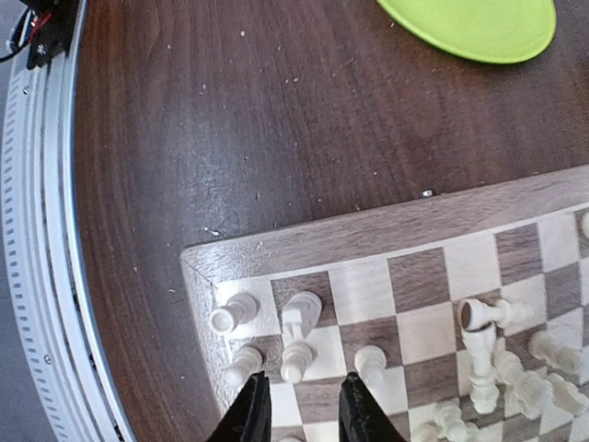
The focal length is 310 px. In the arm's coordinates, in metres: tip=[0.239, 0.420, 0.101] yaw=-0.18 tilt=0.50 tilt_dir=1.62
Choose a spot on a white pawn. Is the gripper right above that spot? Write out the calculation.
White pawn: at (246, 364)
Where the gripper would land: (319, 332)
Offset right in the image ≈ -0.037 m
Offset up in the image ≈ -0.015 m
Image right, in the arm's axes = (cos(yaw), sin(yaw)) = (cos(-0.18), sin(-0.18)) = (0.984, -0.179)
Image up, in the arm's axes = (-sin(yaw), cos(yaw)) = (0.179, 0.984)
Move = offset right · image right + offset up · image up = -0.037 · (0.984, -0.179) + (-0.015) · (0.179, 0.984) = (-0.039, -0.008) m
Goal = tip + move = (0.239, 0.420) + (-0.039, -0.008) = (0.200, 0.412) m
Length of the move = √((-0.039)² + (-0.008)²) = 0.040 m
Lined up (within 0.02 m)? 0.040 ≥ 0.02, so no
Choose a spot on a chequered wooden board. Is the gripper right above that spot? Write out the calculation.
Chequered wooden board: at (393, 301)
Where the gripper would land: (319, 332)
Offset right in the image ≈ 0.038 m
Offset up in the image ≈ 0.016 m
Image right, in the arm's axes = (cos(yaw), sin(yaw)) = (cos(-0.18), sin(-0.18)) = (0.984, -0.179)
Image up, in the arm's axes = (-sin(yaw), cos(yaw)) = (0.179, 0.984)
Move = offset right · image right + offset up · image up = 0.038 · (0.984, -0.179) + 0.016 · (0.179, 0.984) = (0.040, 0.009) m
Goal = tip + move = (0.239, 0.420) + (0.040, 0.009) = (0.279, 0.429) m
Length of the move = √(0.040² + 0.009²) = 0.041 m
Lined up (within 0.02 m)? 0.041 ≥ 0.02, so no
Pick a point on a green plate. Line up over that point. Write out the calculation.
Green plate: at (490, 31)
Where the gripper would land: (319, 332)
Offset right in the image ≈ 0.125 m
Offset up in the image ≈ 0.187 m
Image right, in the arm's axes = (cos(yaw), sin(yaw)) = (cos(-0.18), sin(-0.18)) = (0.984, -0.179)
Image up, in the arm's axes = (-sin(yaw), cos(yaw)) = (0.179, 0.984)
Move = offset right · image right + offset up · image up = 0.125 · (0.984, -0.179) + 0.187 · (0.179, 0.984) = (0.156, 0.162) m
Goal = tip + move = (0.239, 0.420) + (0.156, 0.162) = (0.395, 0.582) m
Length of the move = √(0.156² + 0.162²) = 0.225 m
Lined up already (within 0.02 m)? 0.225 ≥ 0.02, so no
